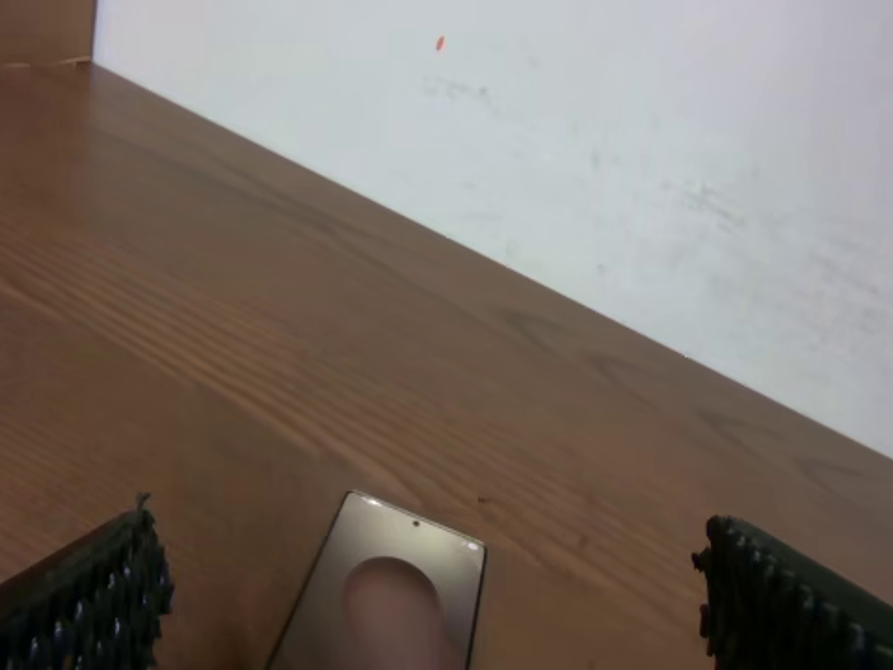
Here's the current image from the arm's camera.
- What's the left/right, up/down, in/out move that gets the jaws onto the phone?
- 2.8 cm left; 15.3 cm down; 11.6 cm forward.
